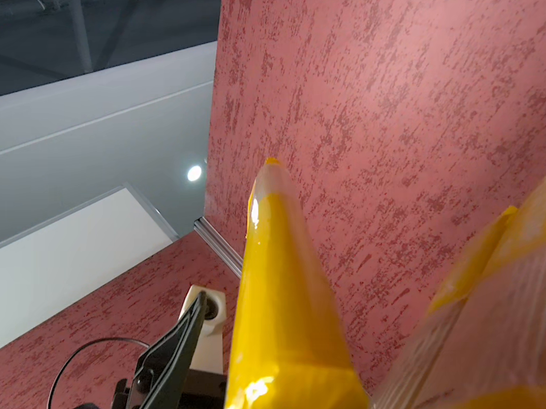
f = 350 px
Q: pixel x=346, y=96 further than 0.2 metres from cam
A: yes
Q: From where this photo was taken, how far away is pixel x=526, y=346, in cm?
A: Its depth is about 12.7 centimetres.
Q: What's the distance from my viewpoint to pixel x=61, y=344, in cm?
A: Its depth is about 80.7 centimetres.
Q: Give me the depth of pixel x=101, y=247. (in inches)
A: Close to 39.3 inches.
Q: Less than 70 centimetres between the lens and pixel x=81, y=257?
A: no
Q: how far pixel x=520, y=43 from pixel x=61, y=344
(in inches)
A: Somewhere around 39.0 inches.
